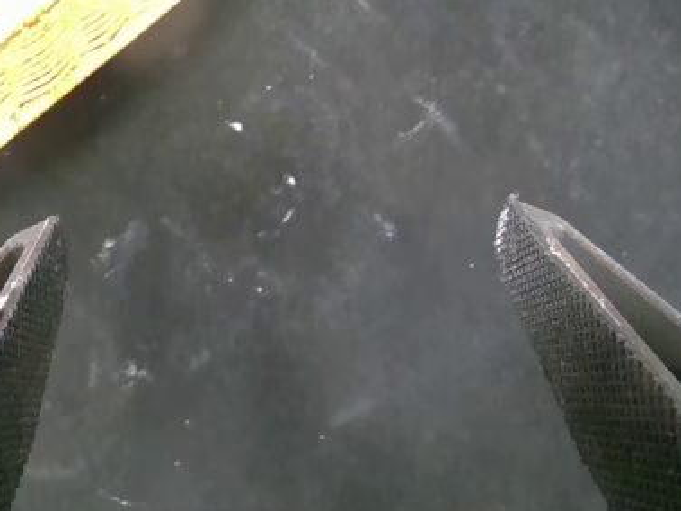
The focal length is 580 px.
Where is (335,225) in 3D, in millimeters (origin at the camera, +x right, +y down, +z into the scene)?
(-3, -13, 266)

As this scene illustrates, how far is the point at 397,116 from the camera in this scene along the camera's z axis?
0.940 ft

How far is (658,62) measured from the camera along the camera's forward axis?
1.091 ft

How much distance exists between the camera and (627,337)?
92 millimetres

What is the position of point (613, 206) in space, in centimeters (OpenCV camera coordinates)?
(12.9, -2.4, 30.6)

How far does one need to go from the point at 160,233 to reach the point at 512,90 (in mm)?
187

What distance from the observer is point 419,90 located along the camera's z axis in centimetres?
29.3

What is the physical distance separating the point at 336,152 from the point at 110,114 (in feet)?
0.35

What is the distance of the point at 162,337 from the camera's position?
23.6 cm

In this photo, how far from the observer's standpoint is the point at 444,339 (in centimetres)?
26.8

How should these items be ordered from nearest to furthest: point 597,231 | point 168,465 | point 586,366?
point 586,366, point 168,465, point 597,231

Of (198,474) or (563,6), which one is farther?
(563,6)

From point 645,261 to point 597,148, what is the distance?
5.9 centimetres

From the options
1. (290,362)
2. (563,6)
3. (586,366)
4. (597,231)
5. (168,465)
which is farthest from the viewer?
(563,6)

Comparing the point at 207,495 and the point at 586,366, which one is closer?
the point at 586,366

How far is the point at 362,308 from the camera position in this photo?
261mm

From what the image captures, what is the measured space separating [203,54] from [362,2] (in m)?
0.09

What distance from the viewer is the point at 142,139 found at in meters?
0.25

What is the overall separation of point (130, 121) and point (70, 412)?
0.13 metres

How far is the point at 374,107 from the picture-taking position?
0.28 metres

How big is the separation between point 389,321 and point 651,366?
0.18 m

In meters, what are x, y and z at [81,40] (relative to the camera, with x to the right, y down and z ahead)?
(-0.109, -0.091, 0.229)
